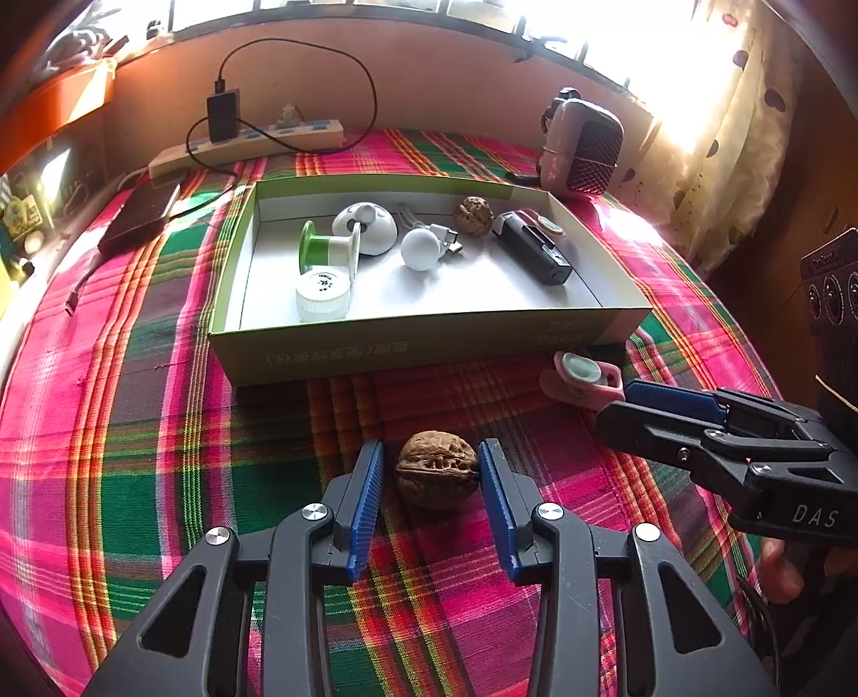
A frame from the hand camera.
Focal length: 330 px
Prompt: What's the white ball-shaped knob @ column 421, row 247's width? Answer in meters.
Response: Approx. 0.024m

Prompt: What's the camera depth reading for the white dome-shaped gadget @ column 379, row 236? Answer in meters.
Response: Approx. 0.191m

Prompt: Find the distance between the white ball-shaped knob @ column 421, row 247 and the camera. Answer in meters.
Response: Approx. 0.184m

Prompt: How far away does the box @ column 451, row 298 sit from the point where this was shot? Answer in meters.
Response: Approx. 0.189m

